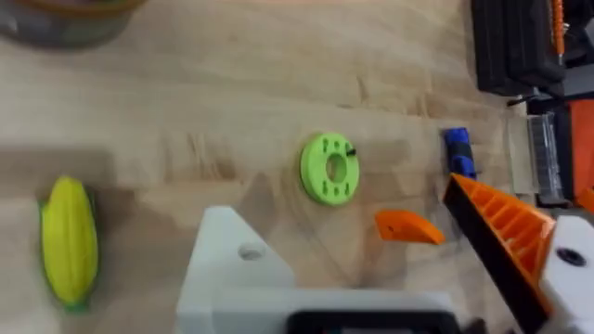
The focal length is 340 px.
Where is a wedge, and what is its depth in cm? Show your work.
Location: (408, 227)
Edges: (375, 223), (437, 228)
Size in pixels = √((437 − 375)² + (228 − 223)²) = 62 px
True size ≈ 8.6 cm
Depth = focal length × true size / size in pixels = 340 × 8.6 / 62 = 47.2 cm
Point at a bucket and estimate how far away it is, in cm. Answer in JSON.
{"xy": [56, 19], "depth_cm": 20.2}
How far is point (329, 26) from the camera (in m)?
0.46
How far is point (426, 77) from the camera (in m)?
0.61
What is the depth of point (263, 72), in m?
0.39
